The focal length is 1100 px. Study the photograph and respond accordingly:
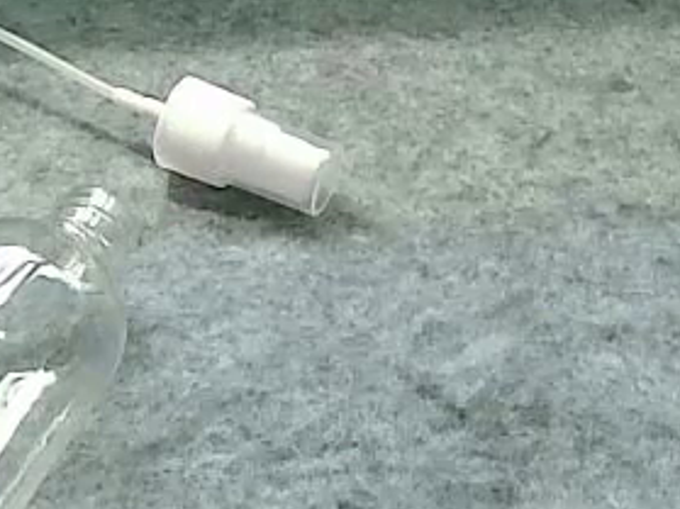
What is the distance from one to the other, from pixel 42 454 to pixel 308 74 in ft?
0.453

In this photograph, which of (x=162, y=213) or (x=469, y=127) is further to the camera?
(x=469, y=127)

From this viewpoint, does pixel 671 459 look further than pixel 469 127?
No

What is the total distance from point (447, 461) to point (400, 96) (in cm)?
11.7

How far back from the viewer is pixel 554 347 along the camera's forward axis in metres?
0.248

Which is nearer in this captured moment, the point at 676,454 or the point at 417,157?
the point at 676,454

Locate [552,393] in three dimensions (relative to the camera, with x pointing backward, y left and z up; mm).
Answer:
(-239, -46, -30)

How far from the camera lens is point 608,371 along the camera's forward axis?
24.4 cm

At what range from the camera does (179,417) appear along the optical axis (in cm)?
22.9

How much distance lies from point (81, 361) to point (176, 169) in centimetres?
5.8

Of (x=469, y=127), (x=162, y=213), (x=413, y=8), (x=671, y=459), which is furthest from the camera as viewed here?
(x=413, y=8)

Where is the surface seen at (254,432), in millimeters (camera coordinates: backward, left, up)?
(-228, 18, -37)

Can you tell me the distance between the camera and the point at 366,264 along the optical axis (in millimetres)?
263

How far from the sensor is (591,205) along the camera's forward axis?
28.1 centimetres

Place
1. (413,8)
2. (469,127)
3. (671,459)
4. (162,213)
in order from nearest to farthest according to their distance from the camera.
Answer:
(671,459), (162,213), (469,127), (413,8)

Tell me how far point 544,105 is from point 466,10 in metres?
0.046

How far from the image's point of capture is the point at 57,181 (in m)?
0.276

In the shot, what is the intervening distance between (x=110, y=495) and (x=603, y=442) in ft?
0.339

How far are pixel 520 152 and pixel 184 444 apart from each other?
0.406ft

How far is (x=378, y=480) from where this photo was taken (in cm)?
22.1

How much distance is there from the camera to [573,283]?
26.2 centimetres

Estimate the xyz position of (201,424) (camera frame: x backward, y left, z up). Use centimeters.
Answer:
(-22.8, 2.9, -3.6)

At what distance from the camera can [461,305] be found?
255mm
